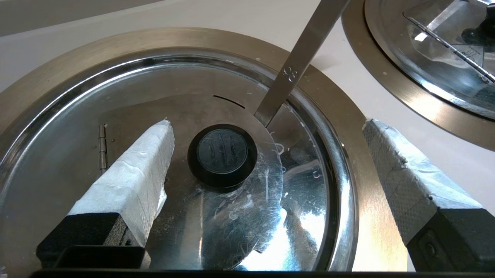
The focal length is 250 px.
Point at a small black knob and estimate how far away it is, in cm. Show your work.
Position in the image: (222, 153)
Opposite edges: (194, 137), (249, 173)
Apparent size = √((249 - 194)² + (173 - 137)²) = 66 px
Physical size ≈ 4.4 cm
Depth = focal length · physical size / apparent size = 250 · 4.4 / 66 = 16.7 cm
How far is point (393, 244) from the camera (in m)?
0.163
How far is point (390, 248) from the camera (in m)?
0.161
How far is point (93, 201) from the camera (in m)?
0.077
